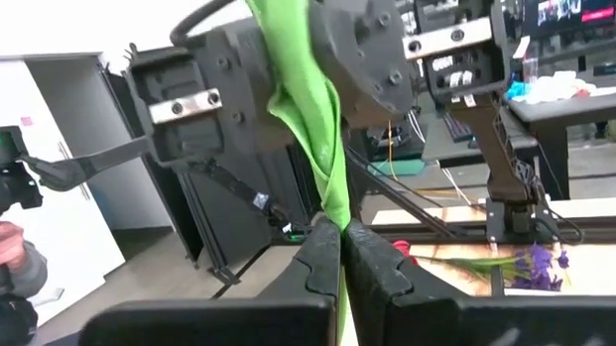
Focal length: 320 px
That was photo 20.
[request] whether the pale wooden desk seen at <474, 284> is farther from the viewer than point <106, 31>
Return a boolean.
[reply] false
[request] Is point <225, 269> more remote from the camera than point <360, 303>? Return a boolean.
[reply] true
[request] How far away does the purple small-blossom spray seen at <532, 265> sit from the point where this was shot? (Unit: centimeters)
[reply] I'd estimate 53.7 cm.
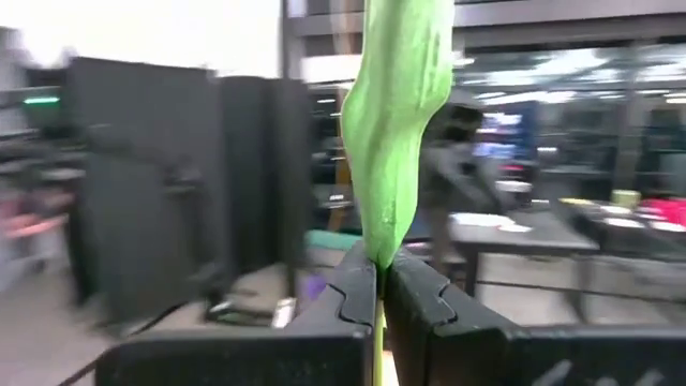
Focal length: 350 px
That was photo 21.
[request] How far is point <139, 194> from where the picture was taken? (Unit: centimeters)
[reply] It's roughly 229.1 cm from the lens.
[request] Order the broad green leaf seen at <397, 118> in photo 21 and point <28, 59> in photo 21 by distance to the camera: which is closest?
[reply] Looks like the broad green leaf seen at <397, 118> in photo 21.
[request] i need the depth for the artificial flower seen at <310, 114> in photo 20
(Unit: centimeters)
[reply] The artificial flower seen at <310, 114> in photo 20 sits about 9.4 cm away.
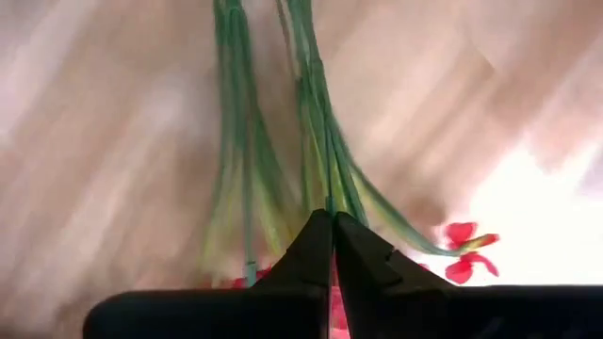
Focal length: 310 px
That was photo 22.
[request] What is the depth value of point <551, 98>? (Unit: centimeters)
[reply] It's about 17.6 cm away.
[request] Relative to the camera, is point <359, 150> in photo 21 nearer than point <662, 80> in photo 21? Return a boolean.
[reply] true
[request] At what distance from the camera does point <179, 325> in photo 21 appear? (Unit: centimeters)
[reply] That's 238.9 cm.
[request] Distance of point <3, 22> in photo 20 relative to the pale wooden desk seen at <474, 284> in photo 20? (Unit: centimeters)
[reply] Roughly 378.7 cm.
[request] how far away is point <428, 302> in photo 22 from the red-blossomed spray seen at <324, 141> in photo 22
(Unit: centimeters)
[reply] About 10.9 cm apart.
